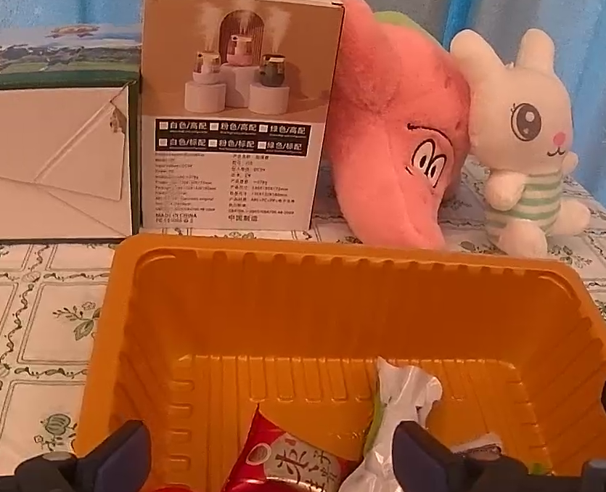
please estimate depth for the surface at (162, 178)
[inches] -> 15.5in
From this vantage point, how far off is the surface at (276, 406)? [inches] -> 11.3in
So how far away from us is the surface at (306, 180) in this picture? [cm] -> 41.6cm
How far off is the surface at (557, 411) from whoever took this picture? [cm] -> 28.7cm
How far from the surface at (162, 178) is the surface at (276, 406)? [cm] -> 19.6cm
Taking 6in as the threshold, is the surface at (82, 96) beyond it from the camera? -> Yes
